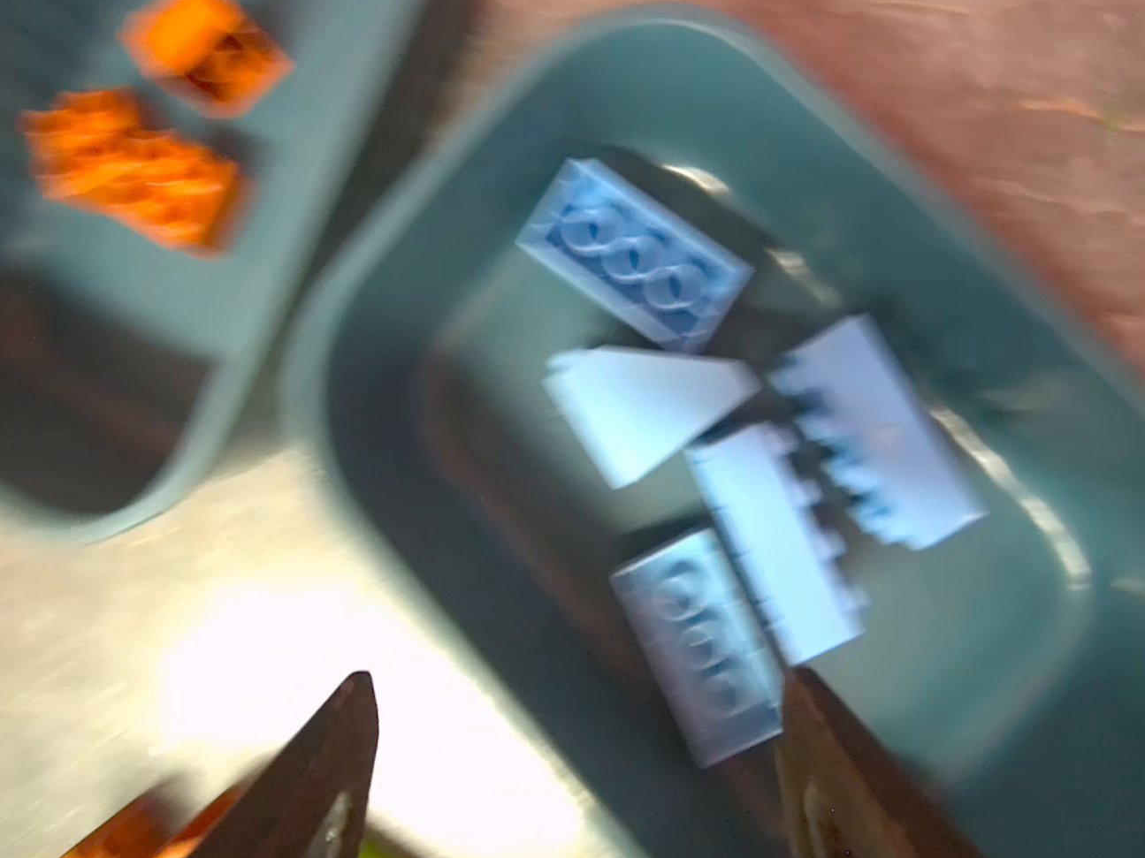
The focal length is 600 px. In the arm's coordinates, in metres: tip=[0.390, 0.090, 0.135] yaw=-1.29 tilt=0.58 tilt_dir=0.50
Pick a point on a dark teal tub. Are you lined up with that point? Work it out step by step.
Dark teal tub: pixel (1102, 671)
Where the gripper would land: (611, 558)
Offset right in the picture ≈ 0.147 m
Offset up in the picture ≈ -0.026 m
Picture right, in the arm's axes = (cos(yaw), sin(yaw)) = (cos(-1.29), sin(-1.29)) = (0.277, -0.961)
Picture up, in the arm's axes = (-sin(yaw), cos(yaw)) = (0.961, 0.277)
Move = offset right · picture right + offset up · picture up = 0.147 · (0.277, -0.961) + (-0.026) · (0.961, 0.277) = (0.016, -0.148) m
Goal = tip + move = (0.390, 0.090) + (0.016, -0.148) = (0.406, -0.058) m
Distance to move = √(0.016² + (-0.148)²) = 0.149 m
Lined up (within 0.02 m)? 0.149 ≥ 0.02, so no
